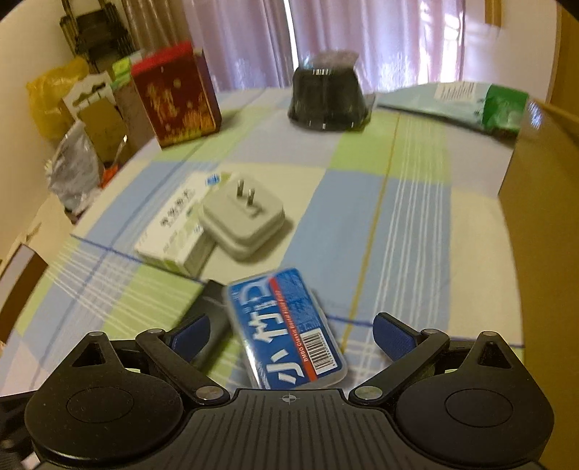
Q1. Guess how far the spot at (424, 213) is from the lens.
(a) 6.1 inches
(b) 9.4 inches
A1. b

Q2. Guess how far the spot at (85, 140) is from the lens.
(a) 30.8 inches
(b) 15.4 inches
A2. a

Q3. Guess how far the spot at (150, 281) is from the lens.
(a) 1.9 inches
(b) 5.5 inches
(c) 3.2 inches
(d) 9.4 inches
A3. d

